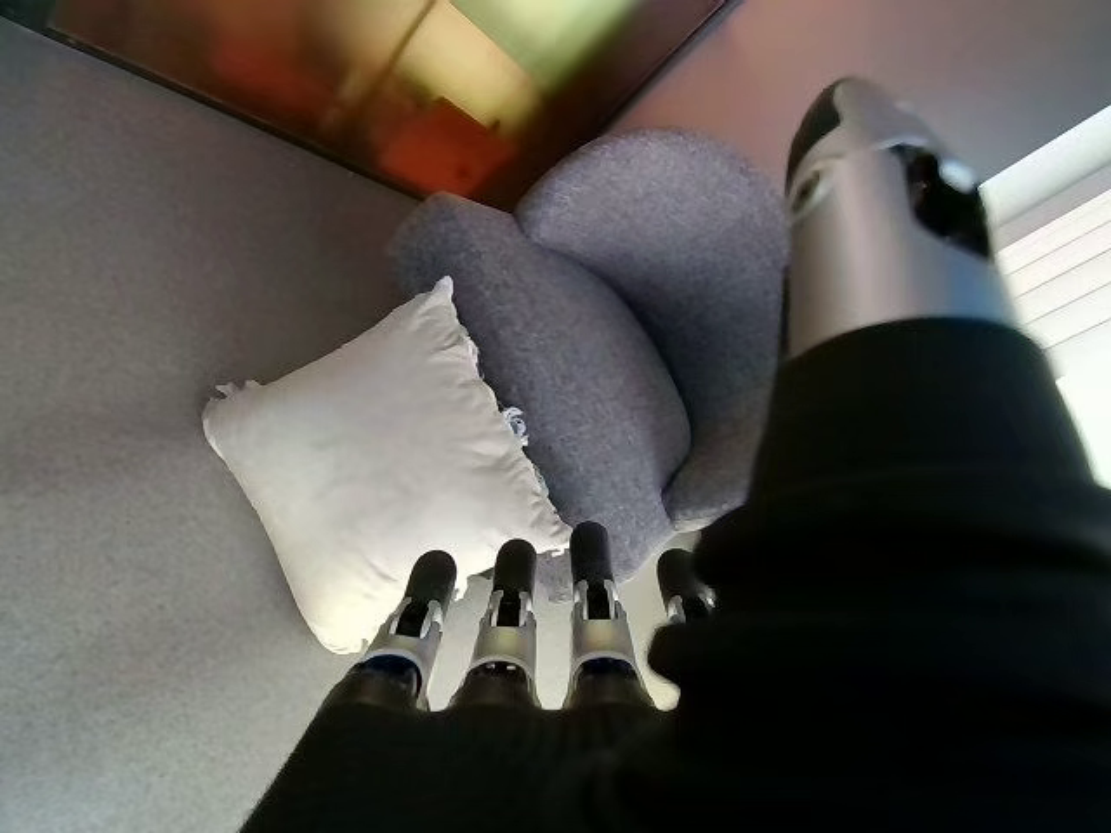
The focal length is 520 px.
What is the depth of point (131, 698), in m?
0.545
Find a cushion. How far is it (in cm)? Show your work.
Location: (375, 459)
Edge pixels: (267, 532), (501, 414)
Apparent span = √((501 − 267)² + (532 − 414)²) = 262 px
True span ≈ 32.7 cm
Depth = focal length × true span / apparent span = 520 × 32.7 / 262 = 64.9 cm
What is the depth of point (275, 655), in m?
0.664
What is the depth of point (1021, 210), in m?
1.276
